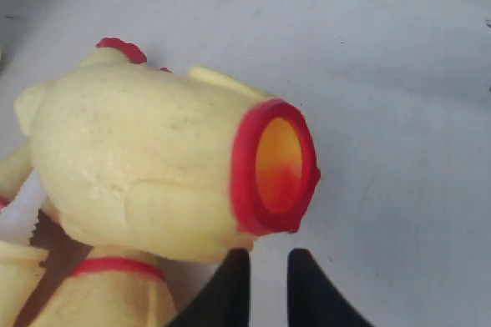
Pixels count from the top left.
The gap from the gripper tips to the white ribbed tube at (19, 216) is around 0.15 meters.
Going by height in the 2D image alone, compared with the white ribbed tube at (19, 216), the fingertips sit lower.
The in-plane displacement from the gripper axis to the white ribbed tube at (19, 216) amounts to 0.12 meters left and 0.02 meters down.
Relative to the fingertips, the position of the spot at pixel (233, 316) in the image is lower.
